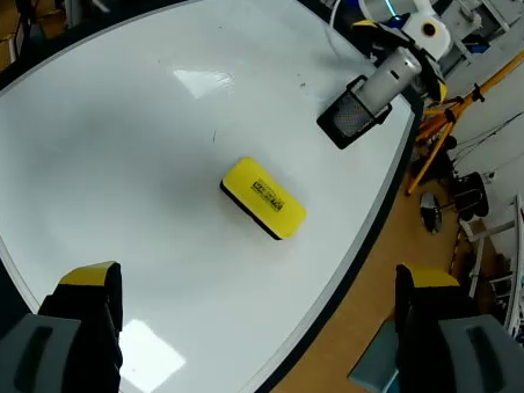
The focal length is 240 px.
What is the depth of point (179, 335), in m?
0.213
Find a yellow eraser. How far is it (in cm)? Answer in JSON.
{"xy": [248, 184], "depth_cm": 29.6}
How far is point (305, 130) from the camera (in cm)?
40.4
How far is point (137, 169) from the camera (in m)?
0.277
